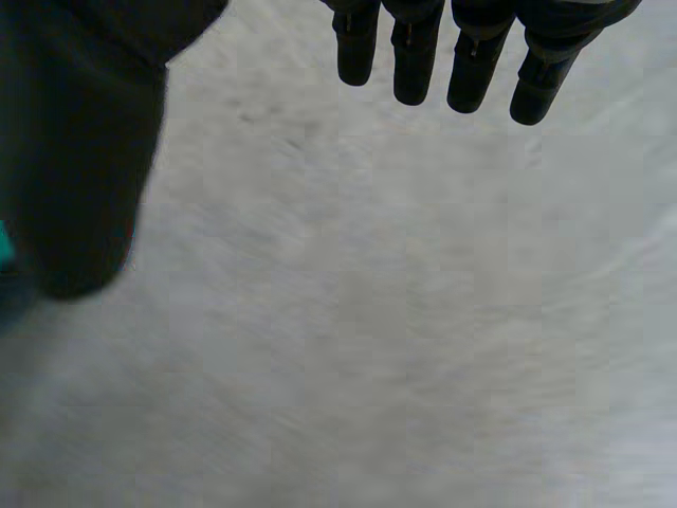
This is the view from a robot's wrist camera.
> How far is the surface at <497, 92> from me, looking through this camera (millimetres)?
581 millimetres
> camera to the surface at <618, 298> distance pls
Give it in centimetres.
72.3 centimetres
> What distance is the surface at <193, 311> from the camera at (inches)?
25.1 inches
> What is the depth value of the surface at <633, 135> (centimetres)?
62.5 centimetres
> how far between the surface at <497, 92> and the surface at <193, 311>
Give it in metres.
0.548 metres
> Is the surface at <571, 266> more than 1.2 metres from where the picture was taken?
No
